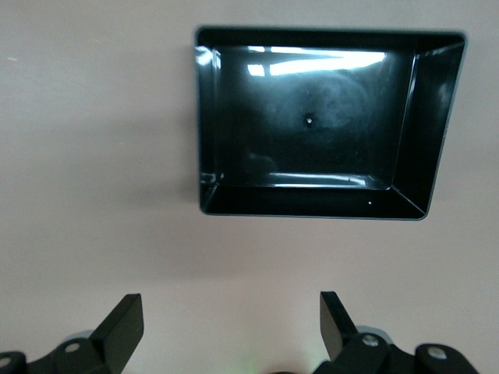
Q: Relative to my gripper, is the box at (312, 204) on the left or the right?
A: right
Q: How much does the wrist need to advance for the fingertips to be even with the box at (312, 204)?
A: 29.7 centimeters
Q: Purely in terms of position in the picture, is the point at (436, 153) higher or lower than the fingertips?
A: higher
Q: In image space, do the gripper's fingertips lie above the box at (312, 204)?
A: no
